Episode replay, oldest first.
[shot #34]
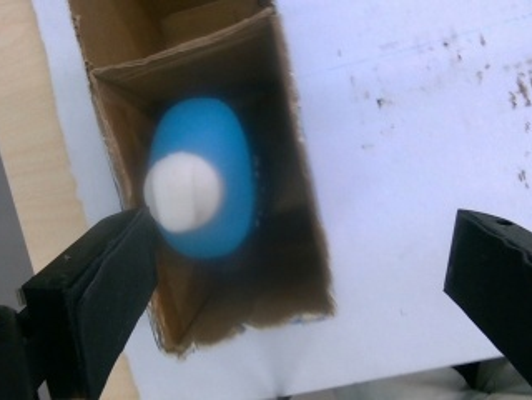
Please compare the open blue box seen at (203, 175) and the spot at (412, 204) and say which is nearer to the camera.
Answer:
The open blue box seen at (203, 175)
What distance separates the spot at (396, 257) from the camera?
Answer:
33.8 centimeters
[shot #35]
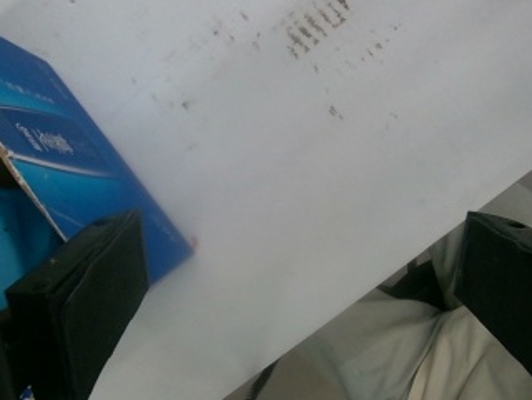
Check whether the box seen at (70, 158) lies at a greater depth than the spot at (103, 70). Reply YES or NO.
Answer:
NO
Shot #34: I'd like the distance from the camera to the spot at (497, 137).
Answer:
32.3 centimeters
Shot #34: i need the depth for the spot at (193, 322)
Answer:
21.2 centimeters
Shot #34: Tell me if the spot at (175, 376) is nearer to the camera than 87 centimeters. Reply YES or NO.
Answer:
YES
